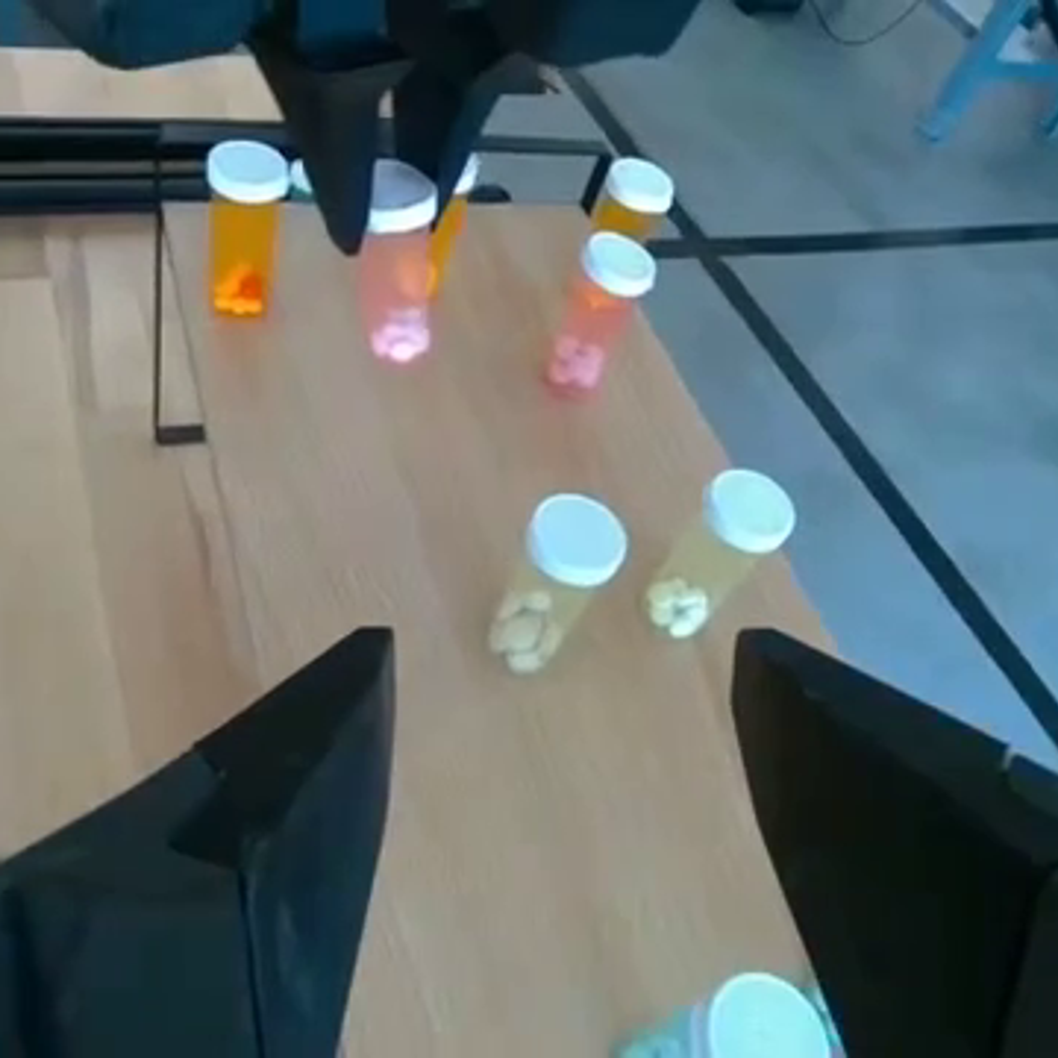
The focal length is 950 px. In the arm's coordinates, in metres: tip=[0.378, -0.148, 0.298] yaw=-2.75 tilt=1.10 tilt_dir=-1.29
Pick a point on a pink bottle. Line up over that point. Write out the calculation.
Pink bottle: pixel (615, 280)
Spot straight below the gripper: (354, 1029)
Error right in the picture ≈ 0.066 m
Error up in the picture ≈ 0.233 m
Picture right, in the arm's axes = (cos(yaw), sin(yaw)) = (cos(-2.75), sin(-2.75)) = (-0.924, -0.382)
Picture up, in the arm's axes = (-sin(yaw), cos(yaw)) = (0.382, -0.924)
Move = error right × picture right + error up × picture up = 0.066 × (-0.924, -0.382) + 0.233 × (0.382, -0.924) = (0.028, -0.241) m
Target = tip + move = (0.378, -0.148) + (0.028, -0.241) = (0.406, -0.389) m
Distance to move = √(0.028² + (-0.241)²) = 0.243 m
Lined up to begin with (within 0.02 m)? 0.243 ≥ 0.02, so no
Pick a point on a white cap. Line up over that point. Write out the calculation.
White cap: pixel (574, 530)
Spot straight below the gripper: (354, 1029)
Error right in the picture ≈ 0.041 m
Error up in the picture ≈ 0.111 m
Picture right, in the arm's axes = (cos(yaw), sin(yaw)) = (cos(-2.75), sin(-2.75)) = (-0.924, -0.382)
Picture up, in the arm's axes = (-sin(yaw), cos(yaw)) = (0.382, -0.924)
Move = error right × picture right + error up × picture up = 0.041 × (-0.924, -0.382) + 0.111 × (0.382, -0.924) = (0.005, -0.118) m
Target = tip + move = (0.378, -0.148) + (0.005, -0.118) = (0.383, -0.266) m
Distance to move = √(0.005² + (-0.118)²) = 0.118 m
Lined up to begin with (within 0.02 m)? 0.118 ≥ 0.02, so no
